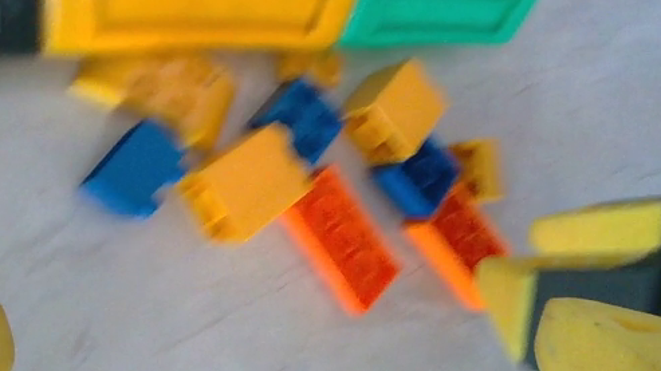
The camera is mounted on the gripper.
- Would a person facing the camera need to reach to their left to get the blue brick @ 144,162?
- no
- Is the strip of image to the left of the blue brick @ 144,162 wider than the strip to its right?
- no
